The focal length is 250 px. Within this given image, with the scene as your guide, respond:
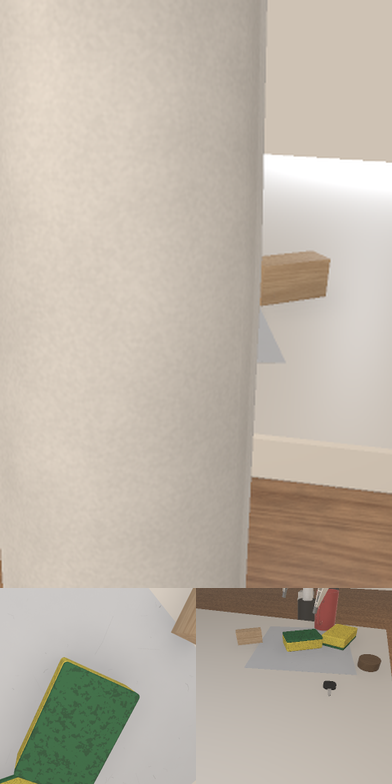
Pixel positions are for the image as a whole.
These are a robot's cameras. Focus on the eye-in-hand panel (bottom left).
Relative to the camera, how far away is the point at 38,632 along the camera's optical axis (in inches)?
7.73

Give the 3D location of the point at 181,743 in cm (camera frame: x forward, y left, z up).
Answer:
(25.1, -7.9, -5.5)

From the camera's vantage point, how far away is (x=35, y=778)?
7.55 inches

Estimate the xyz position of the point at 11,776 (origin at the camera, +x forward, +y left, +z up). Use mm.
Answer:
(218, 78, -82)

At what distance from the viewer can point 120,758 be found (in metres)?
0.241

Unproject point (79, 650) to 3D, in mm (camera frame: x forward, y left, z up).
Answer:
(207, 16, 30)

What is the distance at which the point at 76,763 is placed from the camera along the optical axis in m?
0.196

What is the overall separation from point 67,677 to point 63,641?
4.0cm

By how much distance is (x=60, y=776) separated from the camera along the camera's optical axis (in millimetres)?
196

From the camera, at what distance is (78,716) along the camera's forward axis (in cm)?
18.7

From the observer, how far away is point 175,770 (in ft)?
0.845

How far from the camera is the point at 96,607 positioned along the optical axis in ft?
0.663

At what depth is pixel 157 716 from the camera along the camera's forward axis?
0.781 ft
